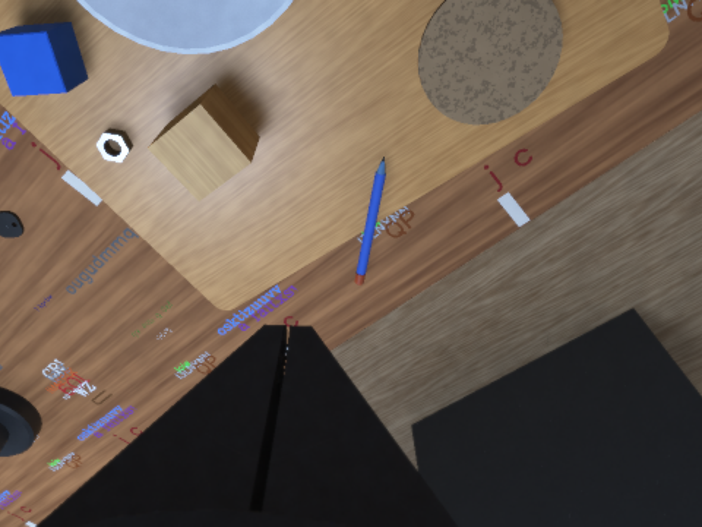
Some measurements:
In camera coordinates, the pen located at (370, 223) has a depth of 15.0 in.
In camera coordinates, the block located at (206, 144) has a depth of 12.0 in.
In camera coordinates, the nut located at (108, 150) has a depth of 13.6 in.
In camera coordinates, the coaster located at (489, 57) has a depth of 12.7 in.
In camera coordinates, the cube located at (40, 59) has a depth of 11.2 in.
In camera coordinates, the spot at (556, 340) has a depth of 57.8 in.
